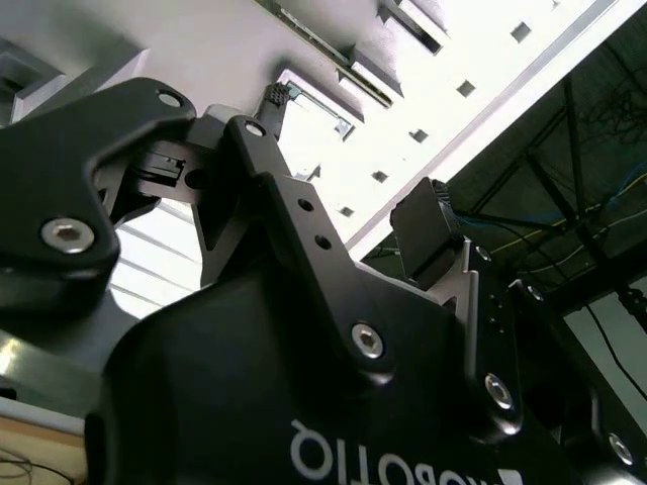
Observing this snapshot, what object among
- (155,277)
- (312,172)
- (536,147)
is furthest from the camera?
(536,147)

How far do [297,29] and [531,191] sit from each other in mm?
1259

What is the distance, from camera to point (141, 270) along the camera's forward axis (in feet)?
1.152

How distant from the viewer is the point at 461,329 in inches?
3.59

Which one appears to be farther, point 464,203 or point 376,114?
point 464,203

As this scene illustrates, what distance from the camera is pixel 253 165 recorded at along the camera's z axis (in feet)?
0.324

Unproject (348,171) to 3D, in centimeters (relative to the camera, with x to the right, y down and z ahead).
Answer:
(1.9, -5.0, 28.6)

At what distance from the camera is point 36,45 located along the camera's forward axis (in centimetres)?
22.0

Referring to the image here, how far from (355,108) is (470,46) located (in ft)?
0.242

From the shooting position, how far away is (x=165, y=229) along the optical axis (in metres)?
0.318

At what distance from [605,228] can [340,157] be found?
147.7 centimetres

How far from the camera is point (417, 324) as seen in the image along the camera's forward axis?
0.090 meters

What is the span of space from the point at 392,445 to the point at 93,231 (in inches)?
2.35

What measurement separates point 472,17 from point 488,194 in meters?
1.130

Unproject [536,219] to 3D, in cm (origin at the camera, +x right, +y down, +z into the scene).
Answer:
(72.4, -7.2, 134.2)

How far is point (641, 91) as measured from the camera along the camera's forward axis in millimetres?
1065

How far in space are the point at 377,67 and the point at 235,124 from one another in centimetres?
14.4

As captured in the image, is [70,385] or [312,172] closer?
[70,385]

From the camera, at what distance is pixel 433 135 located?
0.875ft

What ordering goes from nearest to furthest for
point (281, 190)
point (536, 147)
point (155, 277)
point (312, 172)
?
point (281, 190) → point (312, 172) → point (155, 277) → point (536, 147)

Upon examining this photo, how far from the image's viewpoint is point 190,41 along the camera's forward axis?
0.724 feet

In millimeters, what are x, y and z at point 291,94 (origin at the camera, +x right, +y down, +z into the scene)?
(-17, -85, 233)

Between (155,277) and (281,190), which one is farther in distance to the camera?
(155,277)
